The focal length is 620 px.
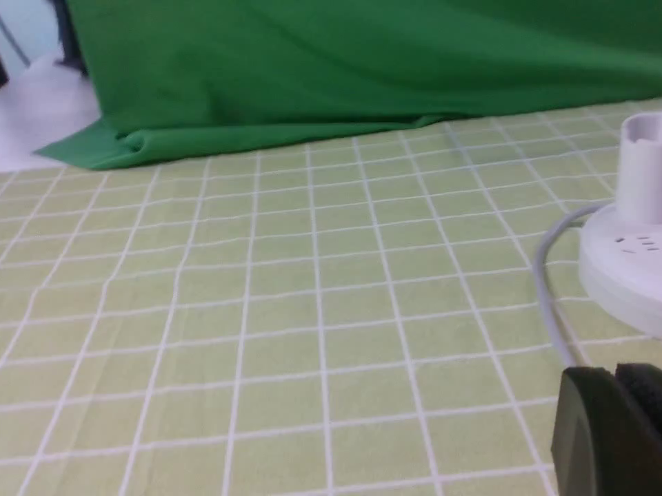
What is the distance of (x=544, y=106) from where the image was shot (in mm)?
623

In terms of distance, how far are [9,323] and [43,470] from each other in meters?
0.14

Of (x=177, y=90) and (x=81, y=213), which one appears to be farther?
(x=177, y=90)

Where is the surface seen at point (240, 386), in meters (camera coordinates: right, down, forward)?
(-0.049, 0.075, 0.341)

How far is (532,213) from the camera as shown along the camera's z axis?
18.09 inches

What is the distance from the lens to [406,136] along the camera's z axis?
61.0 cm

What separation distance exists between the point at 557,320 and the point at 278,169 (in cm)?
31.0

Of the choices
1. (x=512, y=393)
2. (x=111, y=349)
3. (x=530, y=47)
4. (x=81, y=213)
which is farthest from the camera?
(x=530, y=47)

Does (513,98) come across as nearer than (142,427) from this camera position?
No

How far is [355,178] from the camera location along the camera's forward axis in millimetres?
545

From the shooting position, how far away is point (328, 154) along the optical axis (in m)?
0.60

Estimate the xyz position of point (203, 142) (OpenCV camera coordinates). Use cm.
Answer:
(-12.3, -10.2, 61.6)

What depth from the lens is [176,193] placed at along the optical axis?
0.56 metres

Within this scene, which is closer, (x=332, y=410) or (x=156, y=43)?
(x=332, y=410)

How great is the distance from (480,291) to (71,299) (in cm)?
27.2

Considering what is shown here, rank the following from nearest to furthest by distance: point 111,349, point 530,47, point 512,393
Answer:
point 512,393, point 111,349, point 530,47

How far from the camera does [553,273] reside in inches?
15.49

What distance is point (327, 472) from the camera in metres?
0.29

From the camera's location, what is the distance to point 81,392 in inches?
13.86

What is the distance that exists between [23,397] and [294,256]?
186 mm

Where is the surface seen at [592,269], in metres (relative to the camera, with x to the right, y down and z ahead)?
(0.155, 0.012, 0.359)

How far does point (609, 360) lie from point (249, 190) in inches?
13.12

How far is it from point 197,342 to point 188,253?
10.6 cm
